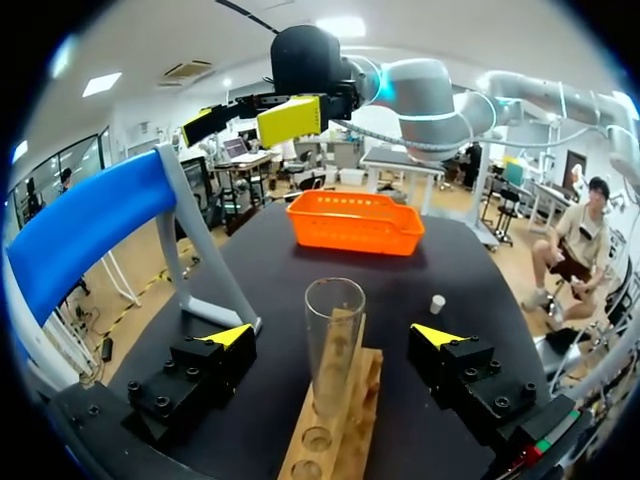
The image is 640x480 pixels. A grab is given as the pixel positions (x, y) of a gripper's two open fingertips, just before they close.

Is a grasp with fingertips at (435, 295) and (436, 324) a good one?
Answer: Yes

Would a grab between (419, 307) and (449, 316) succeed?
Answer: Yes

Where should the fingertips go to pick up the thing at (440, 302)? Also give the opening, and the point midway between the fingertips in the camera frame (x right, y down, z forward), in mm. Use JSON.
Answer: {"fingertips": [[424, 303], [446, 313]], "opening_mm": 43, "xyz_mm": [174, 97, 312]}

